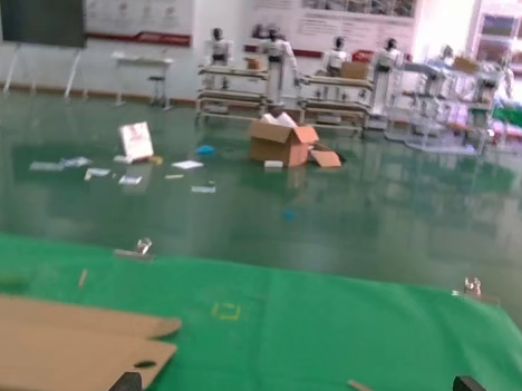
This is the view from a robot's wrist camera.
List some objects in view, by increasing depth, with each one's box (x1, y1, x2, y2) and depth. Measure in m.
1. small cardboard scrap: [119, 121, 154, 162], 4.152 m
2. flattened cardboard box: [249, 120, 319, 167], 4.310 m
3. white humanoid robot: [369, 38, 404, 115], 5.450 m
4. white humanoid robot: [259, 28, 299, 105], 5.518 m
5. white humanoid robot: [321, 37, 351, 77], 5.548 m
6. white humanoid robot: [205, 28, 233, 89], 5.760 m
7. white table: [112, 51, 174, 110], 6.071 m

